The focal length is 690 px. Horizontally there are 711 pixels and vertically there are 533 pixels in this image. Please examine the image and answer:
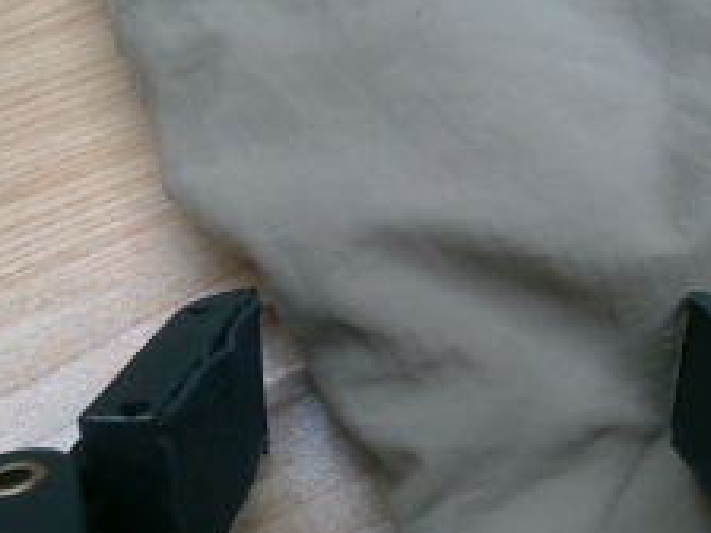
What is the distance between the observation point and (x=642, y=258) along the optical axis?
0.094 metres

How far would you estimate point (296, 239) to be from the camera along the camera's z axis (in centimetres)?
9.9

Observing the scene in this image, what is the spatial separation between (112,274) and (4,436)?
3.1 centimetres

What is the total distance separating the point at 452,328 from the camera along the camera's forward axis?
93 mm

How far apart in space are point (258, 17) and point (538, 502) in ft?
0.313

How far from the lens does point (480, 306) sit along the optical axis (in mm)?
95

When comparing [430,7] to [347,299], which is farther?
[430,7]

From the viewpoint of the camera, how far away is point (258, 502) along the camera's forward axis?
0.100m

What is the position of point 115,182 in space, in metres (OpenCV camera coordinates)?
(-0.044, -0.015, 0.132)

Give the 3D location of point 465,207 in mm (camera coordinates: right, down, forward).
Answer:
(16, -8, 99)

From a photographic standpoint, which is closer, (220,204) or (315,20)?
(220,204)

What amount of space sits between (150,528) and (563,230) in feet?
0.213

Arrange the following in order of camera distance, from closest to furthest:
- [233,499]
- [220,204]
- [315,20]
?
1. [233,499]
2. [220,204]
3. [315,20]

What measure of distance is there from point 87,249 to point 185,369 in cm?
6.1

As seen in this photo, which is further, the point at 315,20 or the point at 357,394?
the point at 315,20

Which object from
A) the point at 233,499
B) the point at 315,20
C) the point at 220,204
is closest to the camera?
the point at 233,499

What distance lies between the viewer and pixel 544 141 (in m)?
0.106

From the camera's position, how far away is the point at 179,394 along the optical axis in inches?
2.72

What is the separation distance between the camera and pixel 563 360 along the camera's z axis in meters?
0.092

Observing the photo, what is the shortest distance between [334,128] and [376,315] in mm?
35

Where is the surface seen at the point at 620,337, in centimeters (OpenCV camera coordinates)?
(3.7, 1.0, 9.3)

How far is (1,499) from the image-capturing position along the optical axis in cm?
6.2

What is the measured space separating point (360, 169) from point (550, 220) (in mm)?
29
